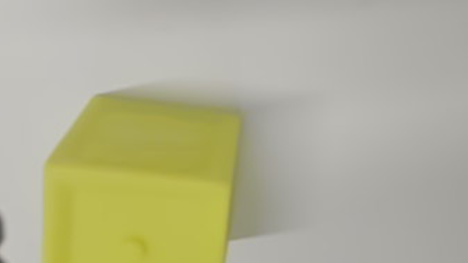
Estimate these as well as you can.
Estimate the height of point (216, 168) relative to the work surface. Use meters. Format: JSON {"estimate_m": 0.043}
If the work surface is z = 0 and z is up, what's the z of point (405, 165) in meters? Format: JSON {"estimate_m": 0.000}
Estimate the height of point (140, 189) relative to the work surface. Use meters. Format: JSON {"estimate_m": 0.052}
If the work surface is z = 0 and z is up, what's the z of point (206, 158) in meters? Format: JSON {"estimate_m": 0.037}
